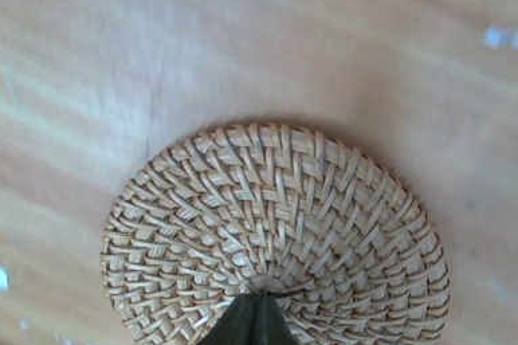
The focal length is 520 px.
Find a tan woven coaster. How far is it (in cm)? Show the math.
Pixel: (259, 208)
Endpoints: (106, 227), (447, 278)
Apparent span = √((447 − 106)² + (278 − 227)²) = 345 px
Physical span ≈ 9.5 cm
Distance = focal length × physical span ÷ apparent span = 520 × 9.5 ÷ 345 = 14.3 cm
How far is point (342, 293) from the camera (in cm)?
14.4
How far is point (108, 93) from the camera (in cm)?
13.3
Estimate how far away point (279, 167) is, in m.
0.133
